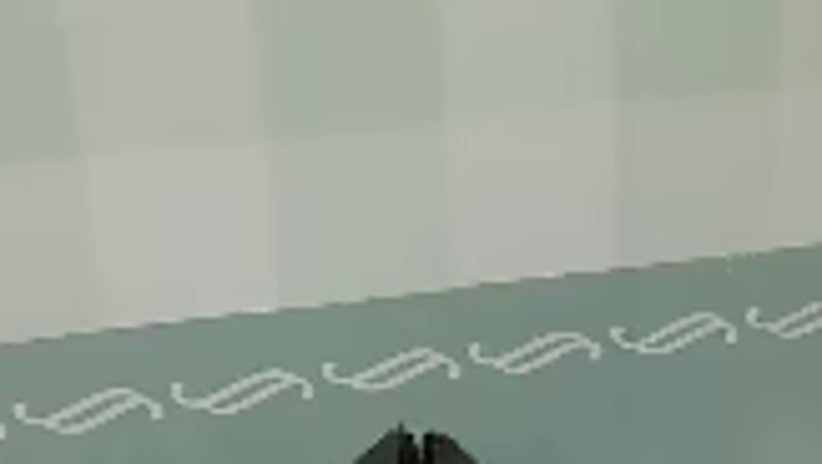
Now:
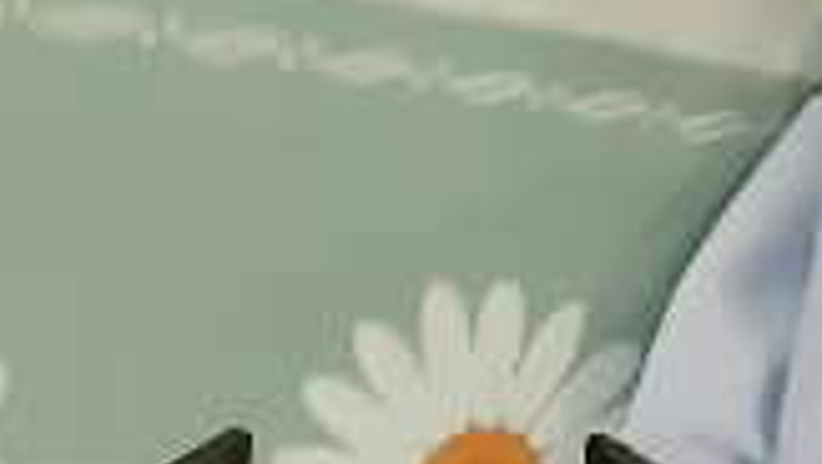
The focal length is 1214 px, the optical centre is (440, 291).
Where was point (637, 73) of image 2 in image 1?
[428, 328]
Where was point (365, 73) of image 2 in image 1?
[98, 424]
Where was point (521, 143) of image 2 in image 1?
[302, 444]
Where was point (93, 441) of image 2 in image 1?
out of view
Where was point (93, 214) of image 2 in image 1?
out of view
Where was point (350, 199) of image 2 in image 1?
out of view
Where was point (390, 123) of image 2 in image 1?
out of view
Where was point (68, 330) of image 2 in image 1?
out of view
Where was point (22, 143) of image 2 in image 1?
out of view
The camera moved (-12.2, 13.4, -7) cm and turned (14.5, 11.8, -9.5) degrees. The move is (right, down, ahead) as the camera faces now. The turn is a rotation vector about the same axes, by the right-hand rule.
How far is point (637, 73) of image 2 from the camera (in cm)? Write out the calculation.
Match in image 1: (428, 328)
Lens distortion: small
Corrected for the turn = (428, 328) rotated by (-14.5, -11.8, 9.5) degrees = (135, 625)
Shift in y = 625 − 73 = 552 px
Pixels from centre = 625 − 291 = 334 px
Depth = (focal length × move down − pixels from centre × move ahead) ÷ shift = (1214 × 13.4 − 334 × (-7)) ÷ 552 = (16267.6 − (-2338)) ÷ 552 = 18605.6 ÷ 552 = 33.7 cm
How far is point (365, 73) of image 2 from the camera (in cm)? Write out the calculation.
Match in image 1: (98, 424)
Lens distortion: small
Corrected for the turn = (98, 424) rotated by (-14.5, -11.8, 9.5) degrees = (-272, 686)
Shift in x = -272 − 365 = -637 px
Pixels from centre = -272 − 440 = -712 px
Depth = (focal length × move right − pixels from centre × move ahead) ÷ shift = (1214 × (-12.2) − (-712) × (-7)) ÷ (-637) = (-14810.8 − 4984) ÷ (-637) = -19794.8 ÷ (-637) = 31.1 cm
